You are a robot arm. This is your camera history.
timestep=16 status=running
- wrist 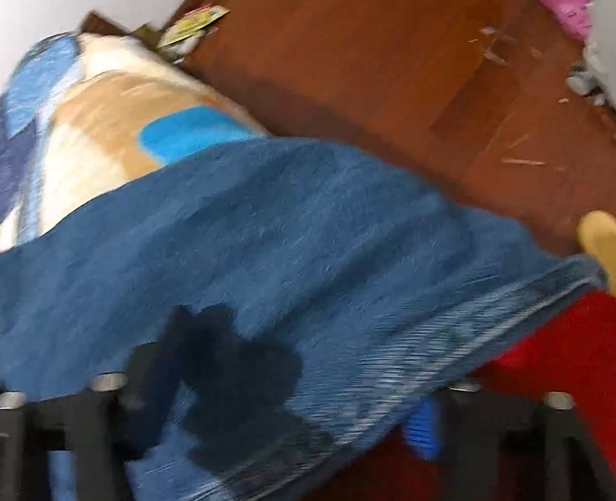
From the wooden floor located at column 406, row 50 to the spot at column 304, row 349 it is 0.760 m.
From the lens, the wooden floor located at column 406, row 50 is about 0.660 m away.
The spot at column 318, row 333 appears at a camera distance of 0.102 m.
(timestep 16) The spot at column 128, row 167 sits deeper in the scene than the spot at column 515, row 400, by 0.100 m.
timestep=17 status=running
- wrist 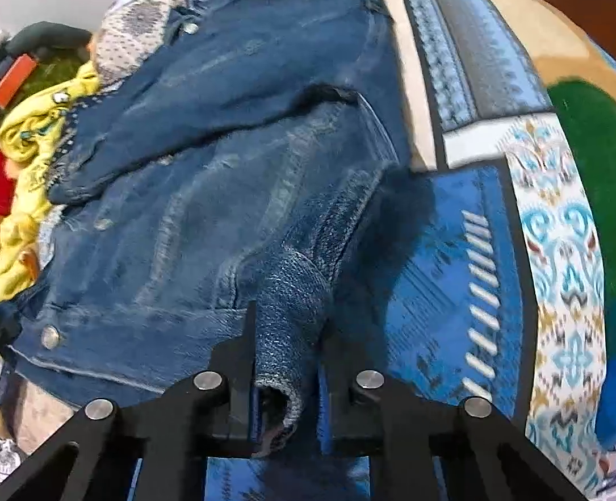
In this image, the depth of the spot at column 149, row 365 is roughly 0.144 m.
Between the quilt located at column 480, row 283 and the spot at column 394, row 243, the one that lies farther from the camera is the spot at column 394, row 243.
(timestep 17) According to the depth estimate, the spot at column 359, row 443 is 0.067 m from the camera.
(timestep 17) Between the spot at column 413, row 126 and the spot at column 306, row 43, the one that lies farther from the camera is the spot at column 306, row 43.
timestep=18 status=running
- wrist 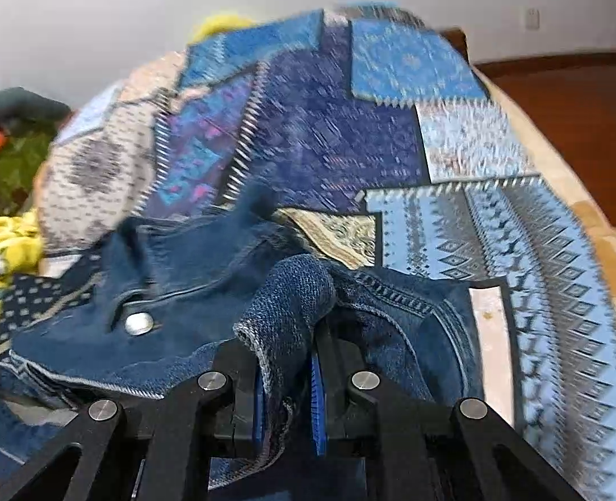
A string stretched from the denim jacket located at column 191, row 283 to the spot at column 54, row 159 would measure 0.459 m.
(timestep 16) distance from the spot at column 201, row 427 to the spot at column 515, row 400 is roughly 0.087 m
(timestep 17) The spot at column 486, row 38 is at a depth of 0.215 m.
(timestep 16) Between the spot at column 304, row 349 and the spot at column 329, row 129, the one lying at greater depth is the spot at column 329, row 129.
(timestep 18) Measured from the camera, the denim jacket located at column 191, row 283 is 0.239 m away.
